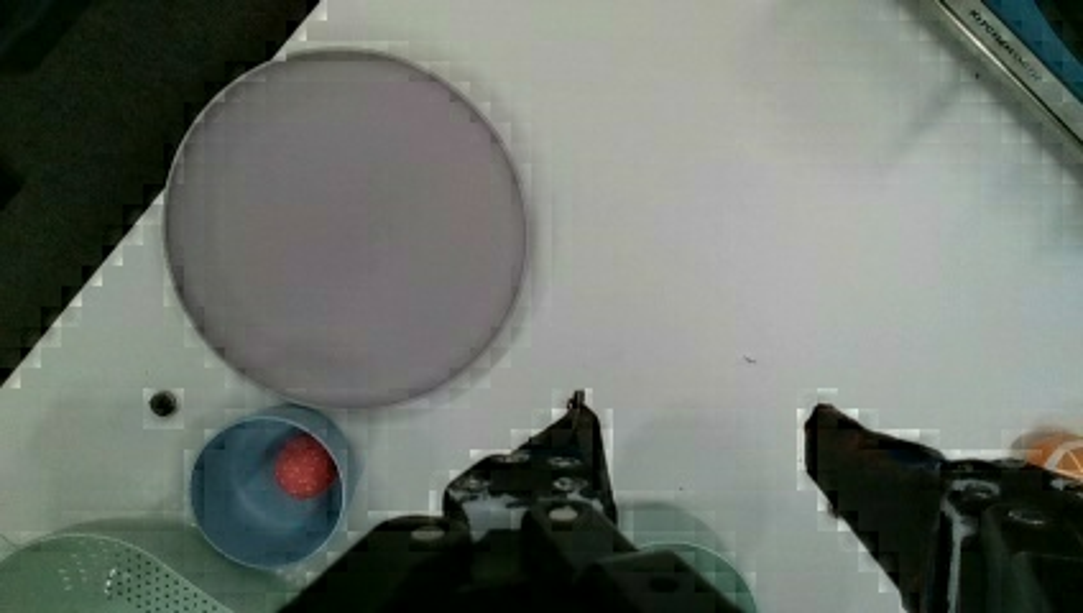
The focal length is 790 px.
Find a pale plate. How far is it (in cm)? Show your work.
Location: (346, 223)
Edges: (164, 228), (524, 228)
Size in the image = 524 − 164 = 360 px
Physical size ≈ 22.2 cm
Distance from the camera = focal length × physical size ÷ size in the image = 790 × 22.2 ÷ 360 = 48.7 cm
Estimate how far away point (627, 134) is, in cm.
51.2
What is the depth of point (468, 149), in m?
0.50
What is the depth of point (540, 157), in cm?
51.1
